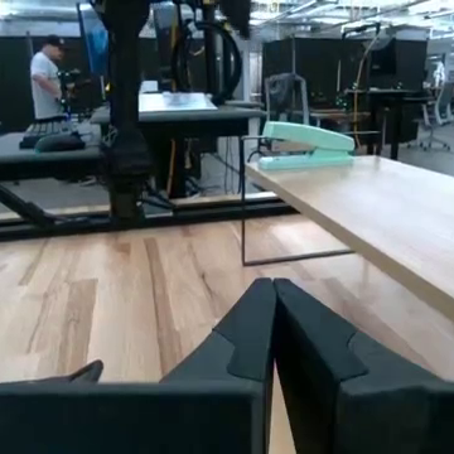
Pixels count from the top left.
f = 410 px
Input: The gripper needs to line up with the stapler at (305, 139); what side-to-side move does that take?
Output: right: 7.5 cm
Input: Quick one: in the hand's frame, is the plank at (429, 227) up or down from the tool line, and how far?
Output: down: 4.8 cm
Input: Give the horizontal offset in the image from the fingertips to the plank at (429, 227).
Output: right: 12.9 cm
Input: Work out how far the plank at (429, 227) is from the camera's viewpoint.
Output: ~29.6 cm
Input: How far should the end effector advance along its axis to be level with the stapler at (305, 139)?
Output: ~42.7 cm
